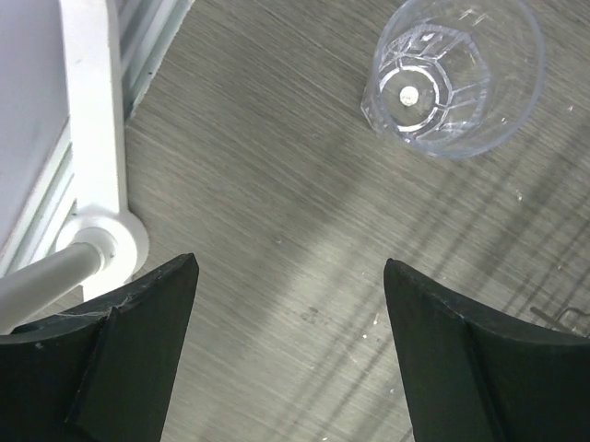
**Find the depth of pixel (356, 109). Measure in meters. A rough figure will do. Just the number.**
0.26

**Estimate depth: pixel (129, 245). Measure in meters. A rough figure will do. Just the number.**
0.26

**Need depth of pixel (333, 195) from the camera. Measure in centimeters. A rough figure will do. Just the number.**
28

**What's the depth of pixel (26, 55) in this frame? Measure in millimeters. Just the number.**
237

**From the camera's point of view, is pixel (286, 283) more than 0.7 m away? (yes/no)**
No

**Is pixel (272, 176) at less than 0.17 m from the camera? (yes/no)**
No

